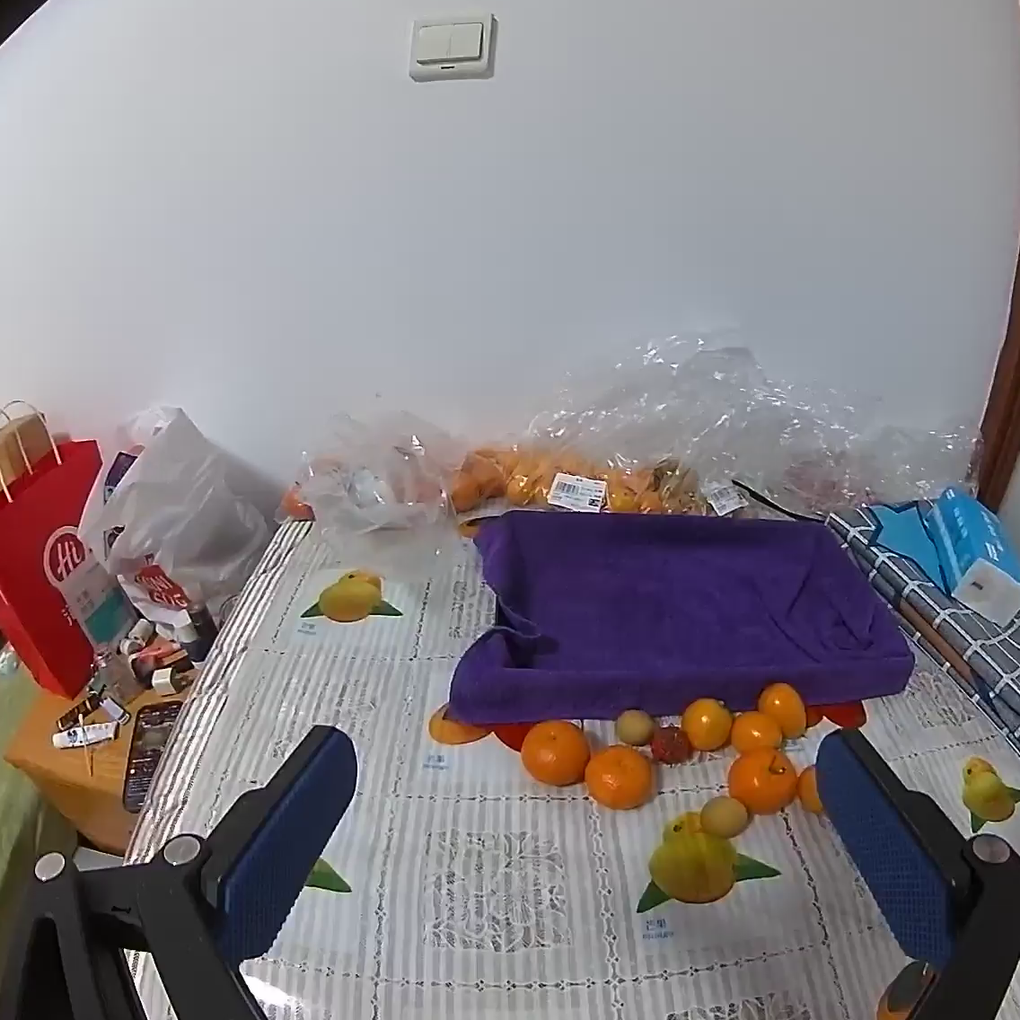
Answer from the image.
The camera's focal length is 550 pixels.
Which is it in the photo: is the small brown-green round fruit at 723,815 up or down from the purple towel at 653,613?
down
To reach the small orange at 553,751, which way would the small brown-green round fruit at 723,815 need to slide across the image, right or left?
left
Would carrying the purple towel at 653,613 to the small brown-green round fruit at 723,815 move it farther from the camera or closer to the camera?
closer
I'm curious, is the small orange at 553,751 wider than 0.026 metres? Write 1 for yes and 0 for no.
1
